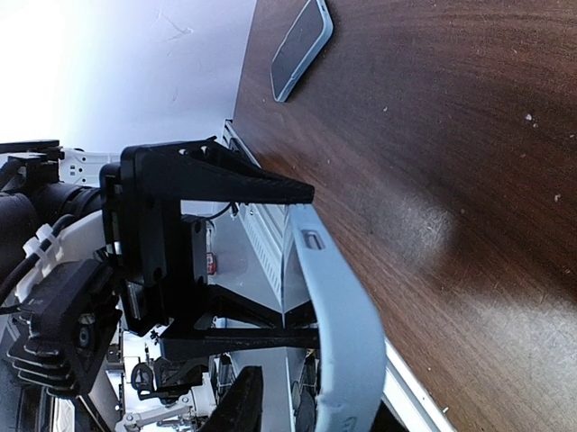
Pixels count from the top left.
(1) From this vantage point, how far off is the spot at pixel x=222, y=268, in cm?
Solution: 74.5 cm
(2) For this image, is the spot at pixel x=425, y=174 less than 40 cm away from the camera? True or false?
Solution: True
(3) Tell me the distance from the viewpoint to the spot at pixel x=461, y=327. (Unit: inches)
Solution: 6.4 in
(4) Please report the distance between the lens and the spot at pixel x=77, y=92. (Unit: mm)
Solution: 569 mm
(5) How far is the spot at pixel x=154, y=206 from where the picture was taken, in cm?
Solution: 13.9 cm
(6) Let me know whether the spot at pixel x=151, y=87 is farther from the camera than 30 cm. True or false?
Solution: True
